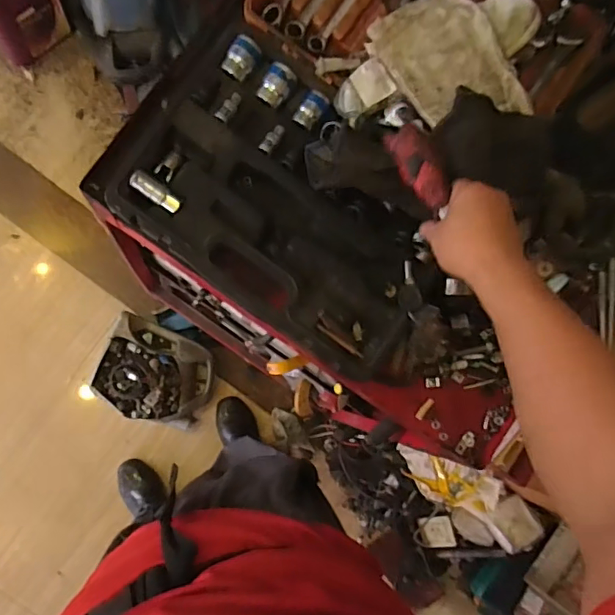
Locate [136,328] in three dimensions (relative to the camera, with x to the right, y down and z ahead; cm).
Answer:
(-45.9, 5.8, 129.2)

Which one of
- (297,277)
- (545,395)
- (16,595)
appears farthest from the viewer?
(16,595)

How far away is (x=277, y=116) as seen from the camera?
2.100ft

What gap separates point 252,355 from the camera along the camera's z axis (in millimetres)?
1296

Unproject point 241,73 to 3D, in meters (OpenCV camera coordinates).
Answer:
(-0.084, -0.280, 0.630)

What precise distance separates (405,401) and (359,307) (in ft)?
0.478

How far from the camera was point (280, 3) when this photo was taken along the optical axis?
0.654m

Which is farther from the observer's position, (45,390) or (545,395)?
(45,390)

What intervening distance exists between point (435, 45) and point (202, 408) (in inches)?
39.93

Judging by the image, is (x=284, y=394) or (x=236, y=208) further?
(x=284, y=394)

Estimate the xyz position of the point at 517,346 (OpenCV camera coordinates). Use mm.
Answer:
(168, 34, 434)

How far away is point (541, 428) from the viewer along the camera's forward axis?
0.406 m

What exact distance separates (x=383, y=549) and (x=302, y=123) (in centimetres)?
122.1

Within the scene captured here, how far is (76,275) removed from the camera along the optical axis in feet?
4.469

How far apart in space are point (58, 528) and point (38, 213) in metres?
0.873

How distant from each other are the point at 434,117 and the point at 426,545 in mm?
1234

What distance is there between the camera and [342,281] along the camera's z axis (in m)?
0.625

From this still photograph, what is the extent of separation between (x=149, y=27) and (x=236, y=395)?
1.017m

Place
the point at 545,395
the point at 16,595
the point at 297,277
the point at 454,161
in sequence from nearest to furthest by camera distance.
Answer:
the point at 545,395, the point at 454,161, the point at 297,277, the point at 16,595

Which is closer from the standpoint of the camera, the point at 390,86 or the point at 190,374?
the point at 390,86

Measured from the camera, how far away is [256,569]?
0.364 meters

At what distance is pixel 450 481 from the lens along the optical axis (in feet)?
4.243

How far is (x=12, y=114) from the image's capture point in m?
1.375
